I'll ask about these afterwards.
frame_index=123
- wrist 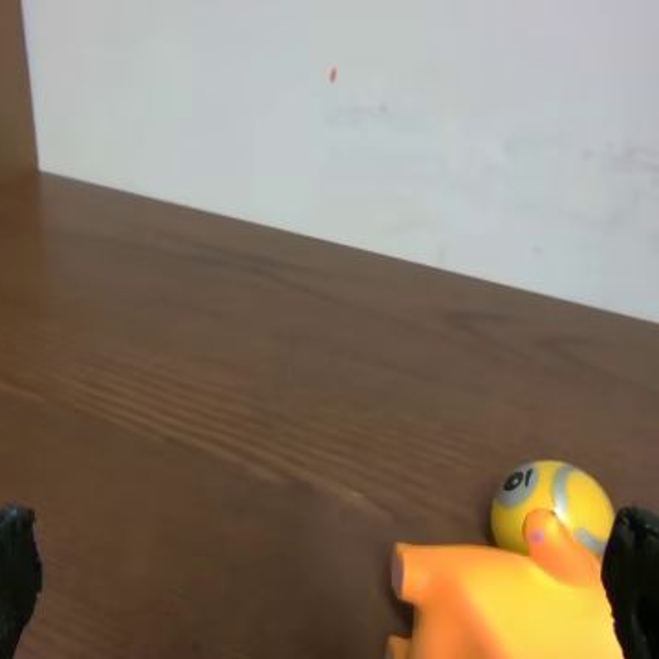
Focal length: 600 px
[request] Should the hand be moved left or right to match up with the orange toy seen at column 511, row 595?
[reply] Right
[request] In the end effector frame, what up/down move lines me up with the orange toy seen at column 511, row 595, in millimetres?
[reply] Down by 109 millimetres
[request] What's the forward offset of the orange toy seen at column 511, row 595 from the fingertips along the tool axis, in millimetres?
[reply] 80 millimetres
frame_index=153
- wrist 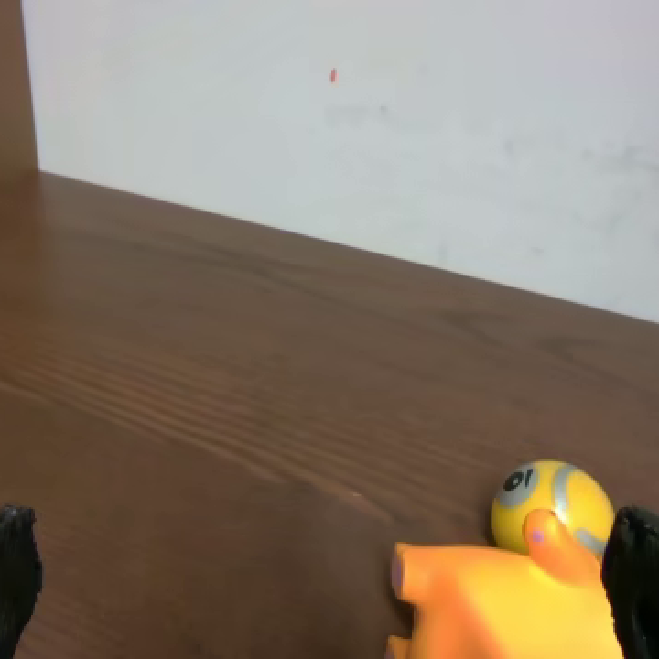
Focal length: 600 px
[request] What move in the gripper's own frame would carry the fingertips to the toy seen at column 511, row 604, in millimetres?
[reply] Right by 71 millimetres, down by 110 millimetres, forward by 77 millimetres
